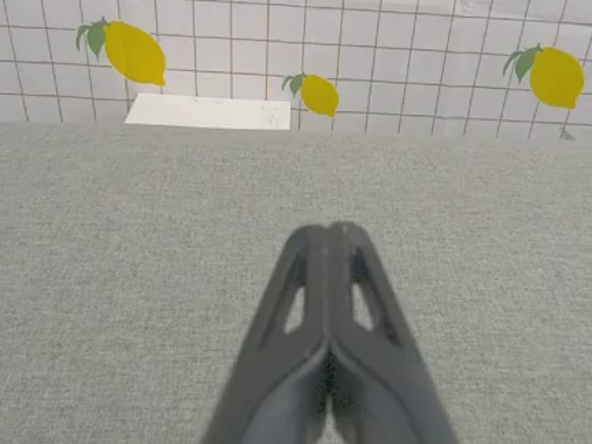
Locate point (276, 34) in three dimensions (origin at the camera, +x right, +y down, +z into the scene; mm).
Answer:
(-26, -237, 842)

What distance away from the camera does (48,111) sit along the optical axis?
0.906 m

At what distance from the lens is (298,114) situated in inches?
35.26

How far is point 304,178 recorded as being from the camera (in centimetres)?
37.1

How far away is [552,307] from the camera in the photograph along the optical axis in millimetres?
290

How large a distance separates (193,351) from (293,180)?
13.5 centimetres

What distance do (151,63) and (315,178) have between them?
0.563 metres

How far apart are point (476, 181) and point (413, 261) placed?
0.088 m

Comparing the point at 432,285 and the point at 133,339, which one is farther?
the point at 432,285

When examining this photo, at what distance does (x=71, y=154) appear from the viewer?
389 mm

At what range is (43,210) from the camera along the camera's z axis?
34.0 cm

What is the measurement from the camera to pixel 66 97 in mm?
896

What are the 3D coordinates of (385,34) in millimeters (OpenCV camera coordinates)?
(112, -237, 840)

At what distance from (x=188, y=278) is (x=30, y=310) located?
0.066 m

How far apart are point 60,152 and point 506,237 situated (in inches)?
9.87

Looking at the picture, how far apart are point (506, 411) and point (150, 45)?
0.724m

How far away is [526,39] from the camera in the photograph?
839mm

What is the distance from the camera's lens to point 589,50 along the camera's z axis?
84.6cm

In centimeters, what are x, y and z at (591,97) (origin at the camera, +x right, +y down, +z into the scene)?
(39.1, -16.6, 88.5)
